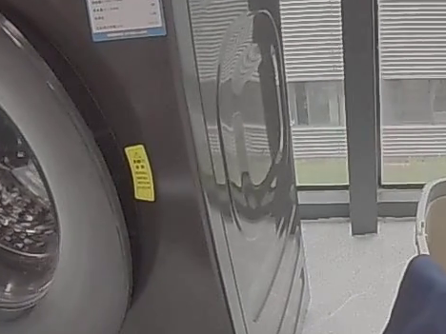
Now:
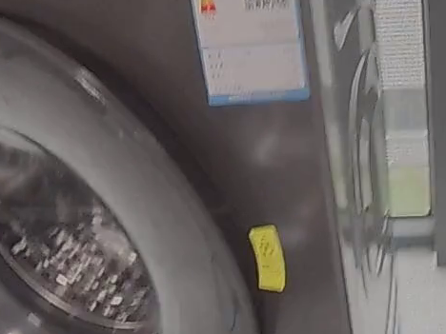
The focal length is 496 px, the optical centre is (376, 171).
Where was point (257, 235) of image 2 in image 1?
[131, 152]
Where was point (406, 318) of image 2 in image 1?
[317, 277]
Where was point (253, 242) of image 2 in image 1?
[128, 158]
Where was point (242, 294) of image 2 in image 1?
[113, 196]
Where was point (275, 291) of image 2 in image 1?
[145, 203]
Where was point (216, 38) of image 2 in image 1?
out of view
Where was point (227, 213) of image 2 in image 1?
[108, 137]
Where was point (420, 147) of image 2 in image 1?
[340, 121]
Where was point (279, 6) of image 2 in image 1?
out of view
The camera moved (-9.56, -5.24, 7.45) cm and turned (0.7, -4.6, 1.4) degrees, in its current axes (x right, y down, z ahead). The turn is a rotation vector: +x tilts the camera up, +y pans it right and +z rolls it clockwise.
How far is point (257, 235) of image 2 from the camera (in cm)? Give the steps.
Match in image 1: (131, 152)
Lens distortion: too large to triangulate
Depth ≈ 34.8 cm
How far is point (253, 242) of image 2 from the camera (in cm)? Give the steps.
Match in image 1: (128, 158)
Lens distortion: too large to triangulate
Depth ≈ 35.1 cm
